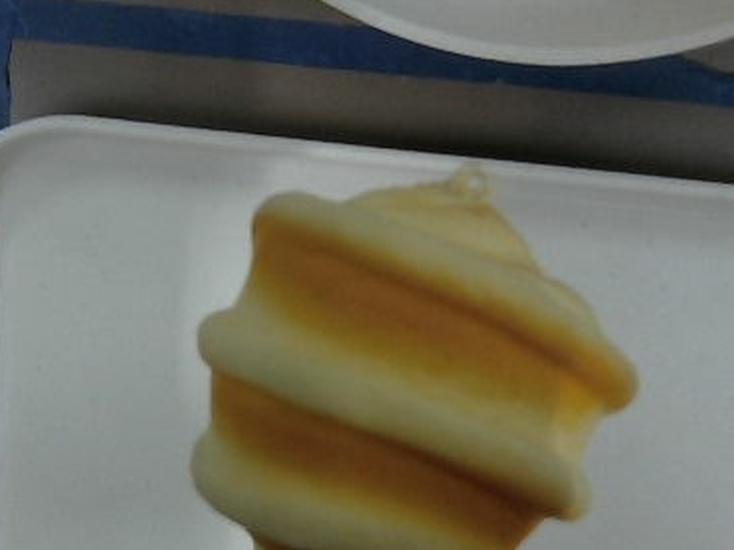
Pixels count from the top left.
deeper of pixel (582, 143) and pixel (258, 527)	pixel (582, 143)
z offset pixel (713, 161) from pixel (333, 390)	9.9 cm
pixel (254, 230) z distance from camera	12.7 cm
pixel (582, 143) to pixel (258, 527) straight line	13.1 cm
